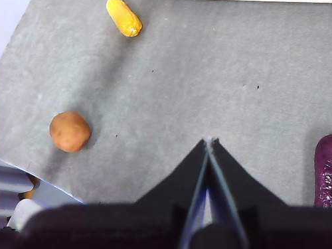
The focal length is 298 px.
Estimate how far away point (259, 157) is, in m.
0.423
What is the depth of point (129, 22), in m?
0.601
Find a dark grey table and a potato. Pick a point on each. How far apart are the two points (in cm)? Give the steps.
Dark grey table: at (226, 63), depth ≈ 50.6 cm
Potato: at (69, 131), depth ≈ 54.0 cm
Offset in the image plane ≈ 30.4 cm
Depth offset = 54.0 − 50.6 = 3.4 cm
Straight-line distance = √(offset in the image plane² + depth offset²) = √(30.4² + 3.4²) = 30.6 cm
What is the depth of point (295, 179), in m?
0.393
